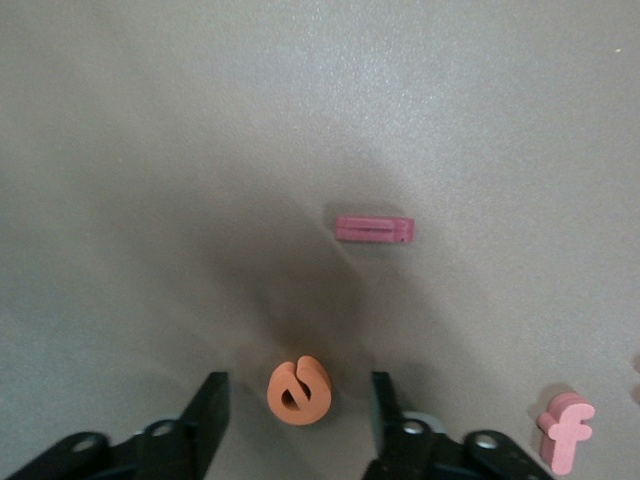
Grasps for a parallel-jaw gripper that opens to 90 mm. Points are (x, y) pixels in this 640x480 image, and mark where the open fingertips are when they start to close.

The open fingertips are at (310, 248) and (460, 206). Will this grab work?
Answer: No

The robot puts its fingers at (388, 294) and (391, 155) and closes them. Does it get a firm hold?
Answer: Yes

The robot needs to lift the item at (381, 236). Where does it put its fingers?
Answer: [[371, 268], [375, 184]]

